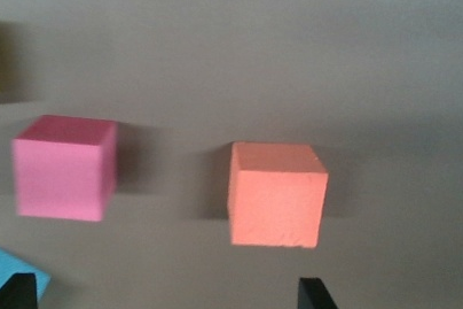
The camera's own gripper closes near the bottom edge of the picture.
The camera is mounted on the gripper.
Input: Would the jaws have to travel up or down in the wrist-cam image to be aimed directly at the pink cube at (63, 154)?
Output: up
Input: Would the jaws have to travel up or down in the wrist-cam image to be aimed directly at the orange cube at (277, 184)?
Output: up
Input: Which way is the pink cube at (63, 154), left or right of the gripper jaws?
Output: left
Input: Measure the sideways offset of the orange cube at (277, 184) from the jaws. A rough figure will do. Don't use digits.
Output: three inches right
Input: tcp to the orange cube at (277, 184) along the approach axis, how far
A rough figure will do. Don't use digits.
Output: six inches
Input: By how much should the gripper move forward to bring its tips level with the pink cube at (63, 154)? A rough figure will do. Don't use digits.
Output: six inches
